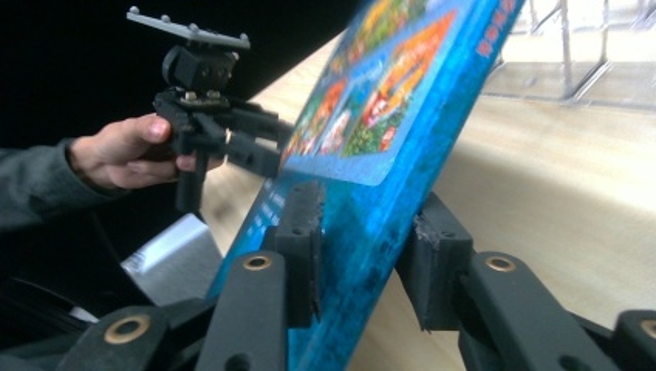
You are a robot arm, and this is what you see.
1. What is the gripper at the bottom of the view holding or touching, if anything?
It has a blue book with colorful pictures on its cover between its jaws.
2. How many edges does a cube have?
A cube has twelve edges.
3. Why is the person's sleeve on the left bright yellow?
It isn't yellow; it's dark grey.
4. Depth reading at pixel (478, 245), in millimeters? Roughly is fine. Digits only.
196
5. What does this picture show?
A black gripper is around a tilted blue book above a light wooden surface, while a person's hand on the left holds another black gripper-like device.
